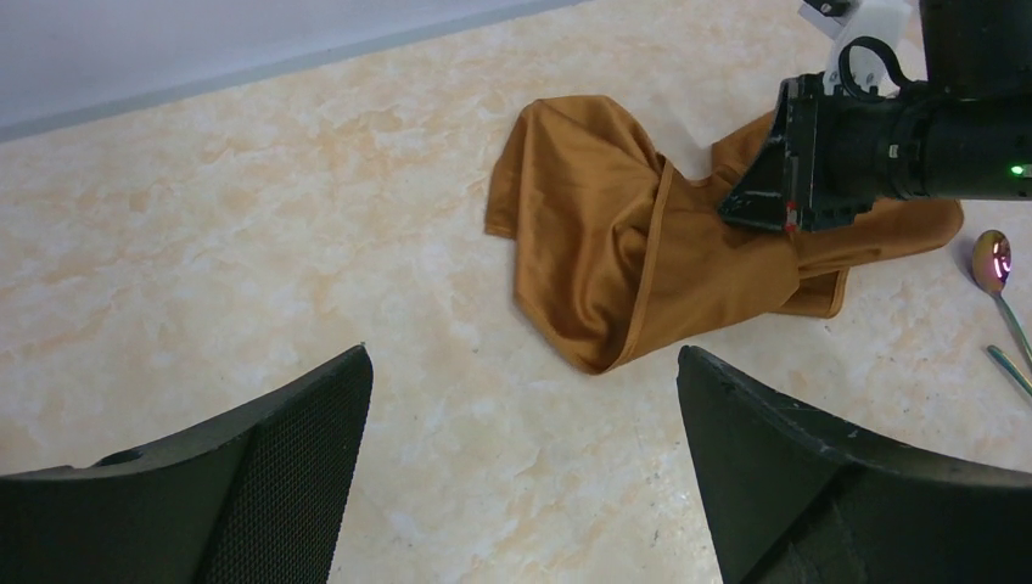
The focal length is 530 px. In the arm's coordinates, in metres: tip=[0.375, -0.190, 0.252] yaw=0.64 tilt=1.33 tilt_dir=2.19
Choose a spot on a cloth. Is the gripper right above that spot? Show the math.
Cloth: at (643, 274)
Where the gripper would land: (492, 470)
Error right in the picture ≈ 0.111 m
Error up in the picture ≈ 0.144 m
Picture right, in the arm's axes = (cos(yaw), sin(yaw)) = (cos(0.64), sin(0.64)) = (0.802, 0.597)
Picture up, in the arm's axes = (-sin(yaw), cos(yaw)) = (-0.597, 0.802)
Move = error right · picture right + error up · picture up = 0.111 · (0.802, 0.597) + 0.144 · (-0.597, 0.802) = (0.003, 0.182) m
Goal = tip + move = (0.375, -0.190) + (0.003, 0.182) = (0.378, -0.008) m
Distance to move = √(0.003² + 0.182²) = 0.182 m
Lined up (within 0.02 m)? 0.182 ≥ 0.02, so no
